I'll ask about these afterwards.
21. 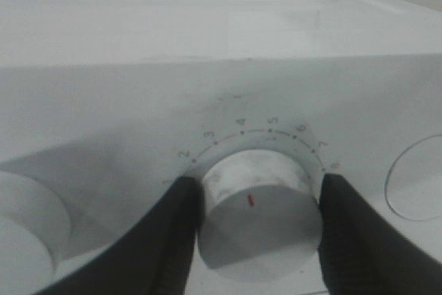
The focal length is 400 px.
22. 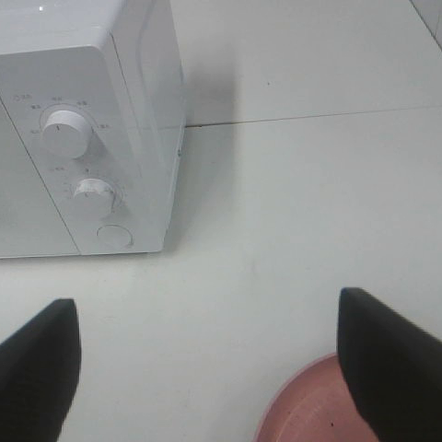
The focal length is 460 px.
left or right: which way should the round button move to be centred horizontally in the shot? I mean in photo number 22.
right
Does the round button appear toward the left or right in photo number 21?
right
